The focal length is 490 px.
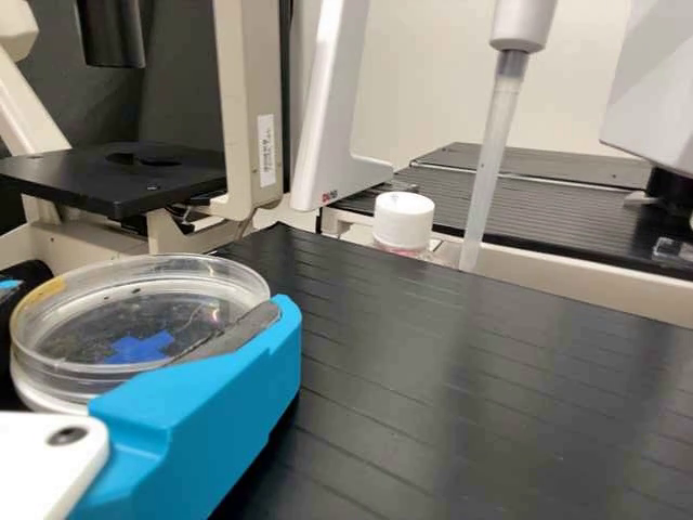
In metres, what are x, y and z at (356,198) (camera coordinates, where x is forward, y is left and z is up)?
(0.451, -0.010, 0.056)

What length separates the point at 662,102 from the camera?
15.71 inches

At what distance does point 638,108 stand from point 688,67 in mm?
81

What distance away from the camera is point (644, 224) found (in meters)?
0.420

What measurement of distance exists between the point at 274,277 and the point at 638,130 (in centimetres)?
36.2

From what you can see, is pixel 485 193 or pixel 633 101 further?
pixel 633 101

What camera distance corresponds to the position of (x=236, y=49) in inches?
13.04

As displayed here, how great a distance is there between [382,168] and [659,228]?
249mm

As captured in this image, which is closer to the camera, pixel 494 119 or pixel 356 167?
pixel 494 119

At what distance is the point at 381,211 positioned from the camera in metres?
0.334

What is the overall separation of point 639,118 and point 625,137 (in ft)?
0.087

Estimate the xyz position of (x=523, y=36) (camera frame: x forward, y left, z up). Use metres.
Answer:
(0.281, -0.101, 0.128)

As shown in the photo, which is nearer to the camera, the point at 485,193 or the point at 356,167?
the point at 485,193

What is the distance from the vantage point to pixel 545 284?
1.186 feet

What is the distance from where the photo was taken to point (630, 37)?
0.470 metres

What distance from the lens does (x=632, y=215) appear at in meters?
0.449

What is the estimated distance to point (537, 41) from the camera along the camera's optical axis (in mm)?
283
